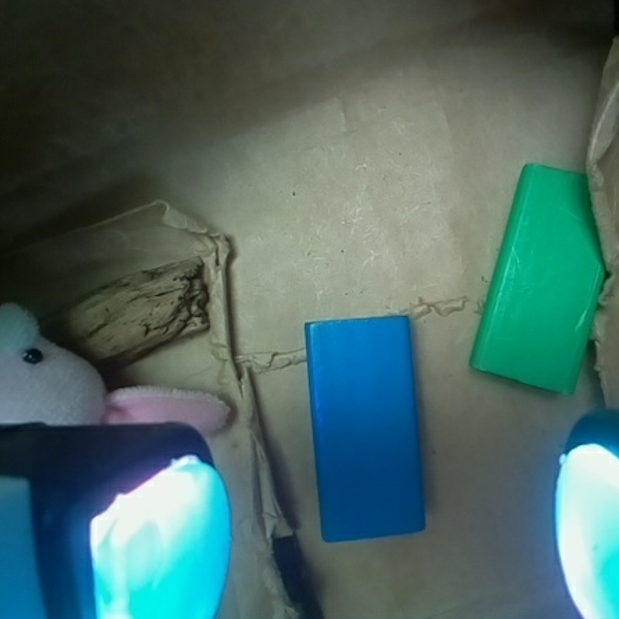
Prompt: Taking image rows numbered from the top, is the row of the blue block seen at 362,426 minus the row of the green block seen at 540,280 negative or positive? Format: JSON
Response: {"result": "positive"}

Prompt: A speaker who always confuses left and right asks for 'the left one' of the blue block seen at 362,426 and the green block seen at 540,280 in this picture. Which do they actually want, the green block seen at 540,280 or the blue block seen at 362,426? Format: JSON
Response: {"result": "the green block"}

Prompt: To avoid crossing, the arm entering from the image's left edge should take which object, the green block seen at 540,280 or the blue block seen at 362,426? Format: JSON
Response: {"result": "the blue block"}

